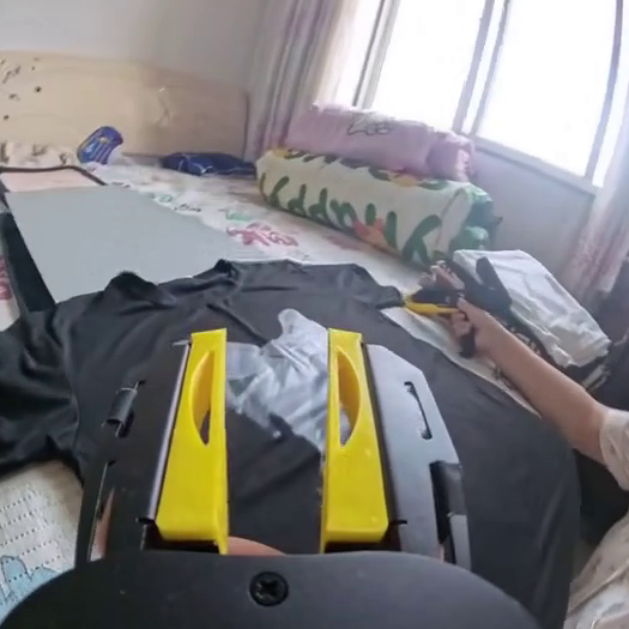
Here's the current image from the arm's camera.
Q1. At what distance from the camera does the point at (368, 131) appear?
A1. about 5.1 feet

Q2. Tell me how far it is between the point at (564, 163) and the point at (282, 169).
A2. about 5.7 feet

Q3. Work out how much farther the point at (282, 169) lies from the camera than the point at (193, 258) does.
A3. about 3.1 feet

